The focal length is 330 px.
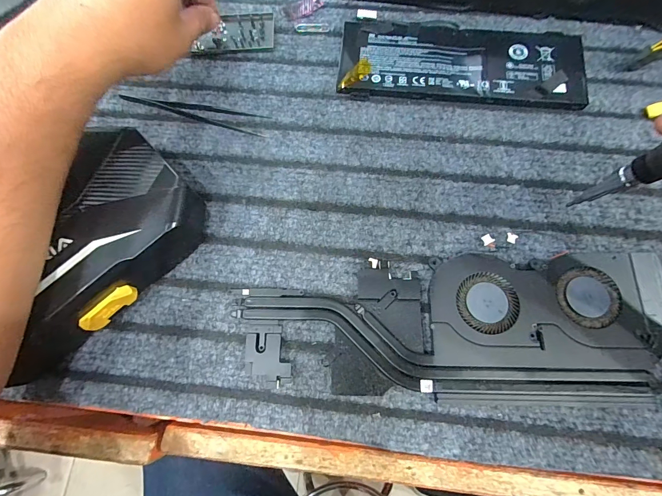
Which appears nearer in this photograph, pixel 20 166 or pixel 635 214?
pixel 20 166

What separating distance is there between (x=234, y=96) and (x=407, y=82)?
153 millimetres

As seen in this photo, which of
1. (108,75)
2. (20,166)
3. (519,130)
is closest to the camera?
(20,166)

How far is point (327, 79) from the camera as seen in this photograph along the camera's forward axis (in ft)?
0.987

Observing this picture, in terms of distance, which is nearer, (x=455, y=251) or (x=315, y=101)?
(x=455, y=251)

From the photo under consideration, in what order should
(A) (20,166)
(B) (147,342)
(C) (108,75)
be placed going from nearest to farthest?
1. (A) (20,166)
2. (C) (108,75)
3. (B) (147,342)

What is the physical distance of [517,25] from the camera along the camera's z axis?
0.311 m

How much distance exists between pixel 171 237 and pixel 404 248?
178 millimetres

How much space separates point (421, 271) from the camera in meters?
0.249

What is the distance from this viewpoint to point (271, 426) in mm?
223

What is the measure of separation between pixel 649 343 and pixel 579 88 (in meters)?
0.205

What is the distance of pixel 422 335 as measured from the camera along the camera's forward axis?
230mm

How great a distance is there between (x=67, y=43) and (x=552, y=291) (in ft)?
1.104

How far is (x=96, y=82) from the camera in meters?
0.201

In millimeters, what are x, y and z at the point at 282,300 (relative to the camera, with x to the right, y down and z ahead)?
(-35, 38, 242)

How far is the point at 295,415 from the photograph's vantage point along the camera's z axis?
0.224m

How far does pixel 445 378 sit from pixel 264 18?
34.6 centimetres

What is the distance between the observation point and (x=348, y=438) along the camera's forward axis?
0.220 metres

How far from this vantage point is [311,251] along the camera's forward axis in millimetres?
256

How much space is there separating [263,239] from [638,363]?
268 mm

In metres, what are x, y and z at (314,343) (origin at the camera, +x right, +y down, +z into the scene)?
(-0.012, 0.068, 0.237)

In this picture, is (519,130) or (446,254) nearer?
(446,254)

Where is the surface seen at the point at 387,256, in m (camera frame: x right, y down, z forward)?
(0.043, 0.007, 0.253)
